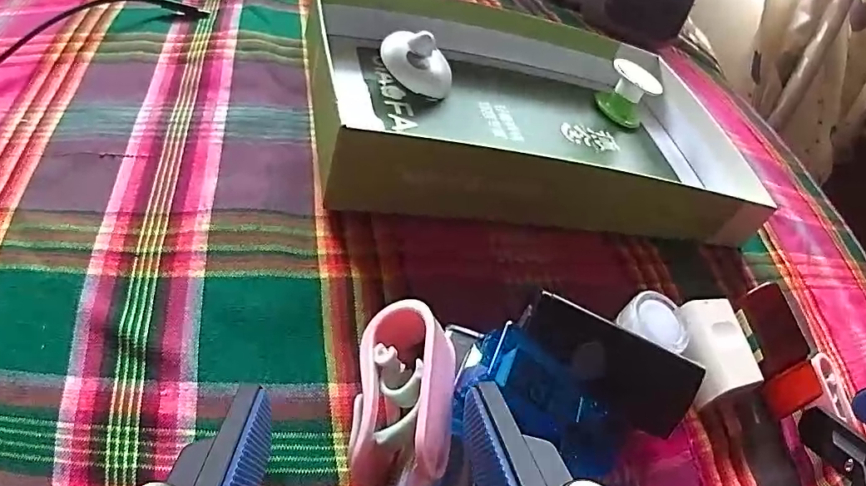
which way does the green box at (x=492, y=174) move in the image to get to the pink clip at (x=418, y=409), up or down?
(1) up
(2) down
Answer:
(2) down
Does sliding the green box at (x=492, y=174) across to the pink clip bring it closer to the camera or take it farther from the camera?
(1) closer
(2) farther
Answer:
(1) closer
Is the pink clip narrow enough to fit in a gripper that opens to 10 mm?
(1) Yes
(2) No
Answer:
(2) No
